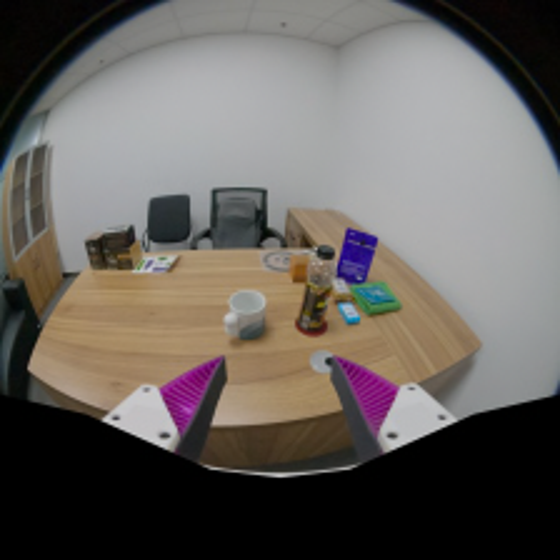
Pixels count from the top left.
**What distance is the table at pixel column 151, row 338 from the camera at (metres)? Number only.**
0.48

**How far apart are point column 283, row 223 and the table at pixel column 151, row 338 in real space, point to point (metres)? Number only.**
1.78

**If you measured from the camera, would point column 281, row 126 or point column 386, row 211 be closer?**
point column 386, row 211

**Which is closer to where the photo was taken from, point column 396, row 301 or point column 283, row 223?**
point column 396, row 301

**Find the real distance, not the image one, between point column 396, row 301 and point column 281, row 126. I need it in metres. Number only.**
1.72

